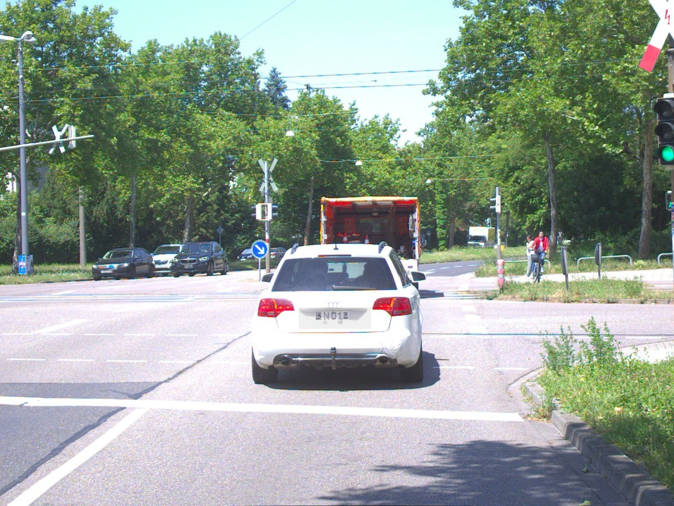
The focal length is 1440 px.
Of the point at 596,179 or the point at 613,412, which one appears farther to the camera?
the point at 596,179

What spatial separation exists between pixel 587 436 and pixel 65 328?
14.4 meters

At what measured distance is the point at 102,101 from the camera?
69.8 meters

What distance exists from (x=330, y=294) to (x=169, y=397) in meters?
1.84

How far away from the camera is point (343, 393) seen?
14.0 m

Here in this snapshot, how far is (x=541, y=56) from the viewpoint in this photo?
6397cm

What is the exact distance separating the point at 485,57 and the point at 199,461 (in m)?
54.0

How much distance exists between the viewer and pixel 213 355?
18.2 metres

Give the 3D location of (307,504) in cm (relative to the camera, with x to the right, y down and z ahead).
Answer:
(-17, 141, 816)

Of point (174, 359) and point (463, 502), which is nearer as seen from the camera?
point (463, 502)

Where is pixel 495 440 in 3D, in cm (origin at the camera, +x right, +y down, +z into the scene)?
(119, 139, 1082)

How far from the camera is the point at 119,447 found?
34.6ft

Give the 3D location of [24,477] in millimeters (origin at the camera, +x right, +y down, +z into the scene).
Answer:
(-2001, 1427, 9255)

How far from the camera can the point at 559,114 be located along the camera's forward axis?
56532mm

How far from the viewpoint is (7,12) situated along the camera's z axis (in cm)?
7209

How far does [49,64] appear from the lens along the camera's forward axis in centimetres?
6972

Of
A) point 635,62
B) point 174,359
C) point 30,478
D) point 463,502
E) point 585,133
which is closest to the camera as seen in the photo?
point 463,502

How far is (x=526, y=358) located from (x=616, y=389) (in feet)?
15.3

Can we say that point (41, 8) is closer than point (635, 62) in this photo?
No

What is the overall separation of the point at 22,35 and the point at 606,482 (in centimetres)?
5977

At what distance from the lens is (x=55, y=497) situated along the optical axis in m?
8.47

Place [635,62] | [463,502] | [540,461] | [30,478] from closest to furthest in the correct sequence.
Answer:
[463,502]
[30,478]
[540,461]
[635,62]

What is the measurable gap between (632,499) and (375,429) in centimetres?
340
